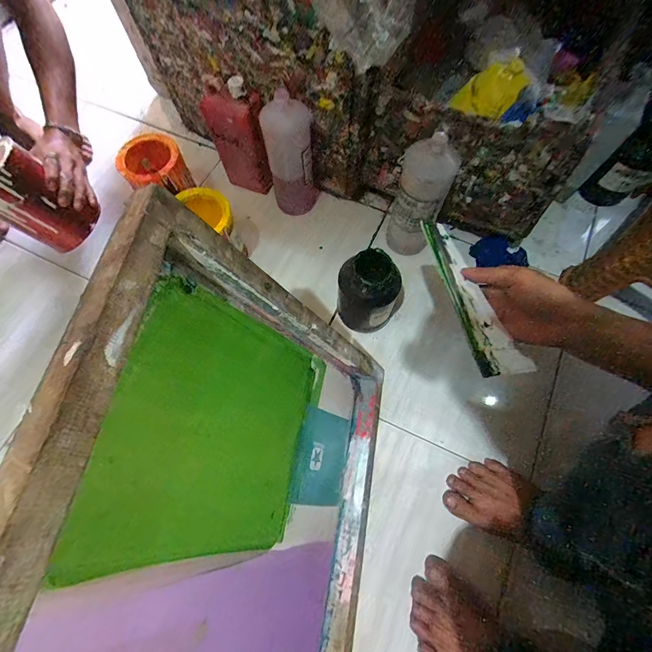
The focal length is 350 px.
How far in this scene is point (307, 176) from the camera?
0.635 m

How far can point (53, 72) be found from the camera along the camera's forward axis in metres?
0.578

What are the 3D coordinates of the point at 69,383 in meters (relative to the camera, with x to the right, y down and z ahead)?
(-0.142, 0.032, 0.191)

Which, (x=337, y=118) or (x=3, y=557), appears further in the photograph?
(x=337, y=118)

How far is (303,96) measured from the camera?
0.550 meters

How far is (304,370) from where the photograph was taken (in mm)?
452

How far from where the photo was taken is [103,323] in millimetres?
204

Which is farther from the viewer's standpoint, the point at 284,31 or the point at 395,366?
the point at 395,366

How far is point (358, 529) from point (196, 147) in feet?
2.747

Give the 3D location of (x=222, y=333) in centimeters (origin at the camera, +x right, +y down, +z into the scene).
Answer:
(-10.0, 0.7, 33.4)

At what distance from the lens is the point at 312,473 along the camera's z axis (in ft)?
1.512

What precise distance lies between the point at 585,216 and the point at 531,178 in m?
0.299

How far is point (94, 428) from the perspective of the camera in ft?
0.656

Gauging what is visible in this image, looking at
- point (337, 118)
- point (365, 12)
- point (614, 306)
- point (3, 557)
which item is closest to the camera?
point (3, 557)

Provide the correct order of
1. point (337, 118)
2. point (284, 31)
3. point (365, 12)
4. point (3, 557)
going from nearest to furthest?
point (3, 557)
point (365, 12)
point (284, 31)
point (337, 118)

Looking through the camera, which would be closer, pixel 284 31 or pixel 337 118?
pixel 284 31

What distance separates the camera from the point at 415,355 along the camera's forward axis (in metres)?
0.623

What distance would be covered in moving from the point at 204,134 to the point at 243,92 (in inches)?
10.58

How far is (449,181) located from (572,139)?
157 mm

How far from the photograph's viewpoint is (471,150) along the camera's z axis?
1.745ft

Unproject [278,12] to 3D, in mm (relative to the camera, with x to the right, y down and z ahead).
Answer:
(-62, -412, 455)

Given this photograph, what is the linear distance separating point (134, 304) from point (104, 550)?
168 mm

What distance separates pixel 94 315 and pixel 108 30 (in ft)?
3.576
